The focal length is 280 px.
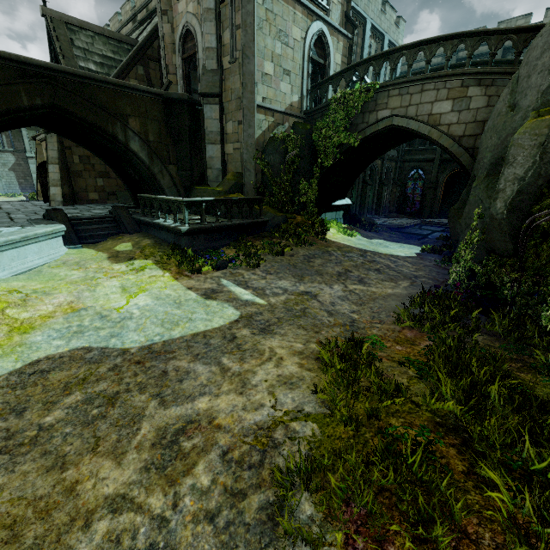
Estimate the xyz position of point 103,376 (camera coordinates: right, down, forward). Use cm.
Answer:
(-262, 155, 420)

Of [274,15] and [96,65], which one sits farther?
[96,65]

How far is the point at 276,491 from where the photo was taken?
2.66m

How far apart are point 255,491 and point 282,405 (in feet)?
3.50

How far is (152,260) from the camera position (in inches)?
349

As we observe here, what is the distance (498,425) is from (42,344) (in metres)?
6.58

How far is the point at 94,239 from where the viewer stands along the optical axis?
35.5 feet

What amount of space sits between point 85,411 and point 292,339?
11.1ft

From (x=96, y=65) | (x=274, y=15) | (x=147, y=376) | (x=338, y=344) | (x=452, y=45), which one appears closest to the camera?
(x=147, y=376)

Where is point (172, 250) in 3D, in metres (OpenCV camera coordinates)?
(-3.56, -0.85, 9.52)

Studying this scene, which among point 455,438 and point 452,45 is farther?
point 452,45

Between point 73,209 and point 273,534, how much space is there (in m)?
16.8

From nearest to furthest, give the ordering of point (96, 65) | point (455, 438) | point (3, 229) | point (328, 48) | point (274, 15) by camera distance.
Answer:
1. point (455, 438)
2. point (3, 229)
3. point (274, 15)
4. point (328, 48)
5. point (96, 65)

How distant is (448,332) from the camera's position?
577cm

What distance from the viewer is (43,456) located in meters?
3.04

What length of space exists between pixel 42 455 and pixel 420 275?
9988mm

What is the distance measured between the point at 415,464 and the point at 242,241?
935 cm

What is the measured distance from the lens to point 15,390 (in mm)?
3787

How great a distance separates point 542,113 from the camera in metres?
6.21

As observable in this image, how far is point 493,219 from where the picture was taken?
6.52m

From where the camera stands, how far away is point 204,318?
6.03 meters

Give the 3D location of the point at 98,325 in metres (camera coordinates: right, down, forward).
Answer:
(-3.51, 1.00, 5.46)

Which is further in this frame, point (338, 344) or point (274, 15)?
point (274, 15)
